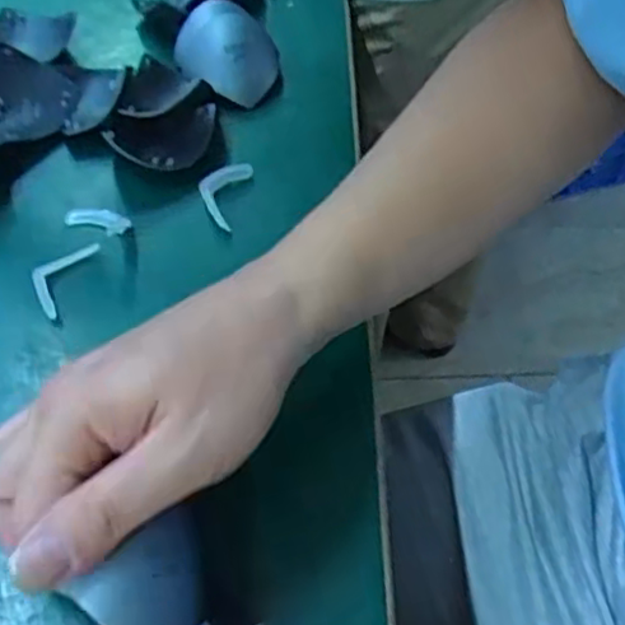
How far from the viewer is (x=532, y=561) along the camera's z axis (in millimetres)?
441

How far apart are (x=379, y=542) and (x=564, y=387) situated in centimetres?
23.0

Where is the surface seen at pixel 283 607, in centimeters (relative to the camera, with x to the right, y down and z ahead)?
(-1.1, 11.6, 31.6)

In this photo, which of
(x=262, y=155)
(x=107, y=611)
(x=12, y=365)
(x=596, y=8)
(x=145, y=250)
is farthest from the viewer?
(x=262, y=155)

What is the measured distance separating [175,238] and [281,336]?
0.157 metres

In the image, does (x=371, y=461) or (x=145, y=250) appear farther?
(x=145, y=250)

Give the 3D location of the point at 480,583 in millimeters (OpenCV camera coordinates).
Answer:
(96, 154, 451)

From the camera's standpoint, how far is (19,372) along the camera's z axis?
375mm

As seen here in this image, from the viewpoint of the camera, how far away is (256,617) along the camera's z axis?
0.310 m

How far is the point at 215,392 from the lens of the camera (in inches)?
10.78

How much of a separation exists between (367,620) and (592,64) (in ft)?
0.838

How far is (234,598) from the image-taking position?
1.020 ft

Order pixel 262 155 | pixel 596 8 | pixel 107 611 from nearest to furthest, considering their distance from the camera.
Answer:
1. pixel 107 611
2. pixel 596 8
3. pixel 262 155

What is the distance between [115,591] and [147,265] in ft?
0.647

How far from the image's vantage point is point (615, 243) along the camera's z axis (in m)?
1.229

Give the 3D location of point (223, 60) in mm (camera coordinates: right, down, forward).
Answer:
(-54, -153, 476)

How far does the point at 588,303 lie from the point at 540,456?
2.676ft

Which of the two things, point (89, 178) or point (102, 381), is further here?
point (89, 178)

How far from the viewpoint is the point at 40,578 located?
25.2 centimetres

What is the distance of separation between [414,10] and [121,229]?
0.878 feet

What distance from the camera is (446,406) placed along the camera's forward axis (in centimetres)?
52.5

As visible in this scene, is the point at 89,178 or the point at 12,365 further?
the point at 89,178

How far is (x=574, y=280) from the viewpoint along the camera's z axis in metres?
1.217
